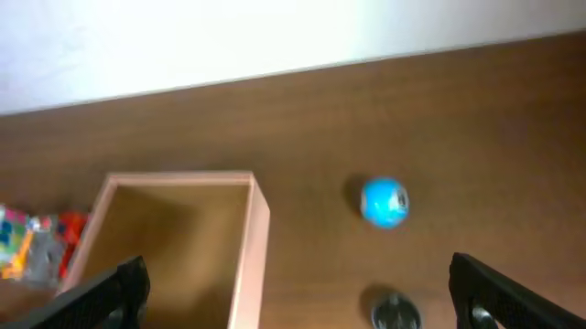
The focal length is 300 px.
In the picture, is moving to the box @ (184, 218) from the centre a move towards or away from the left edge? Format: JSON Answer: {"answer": "towards"}
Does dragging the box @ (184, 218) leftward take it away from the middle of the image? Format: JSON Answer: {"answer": "yes"}
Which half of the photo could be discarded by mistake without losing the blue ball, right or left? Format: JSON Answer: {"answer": "left"}
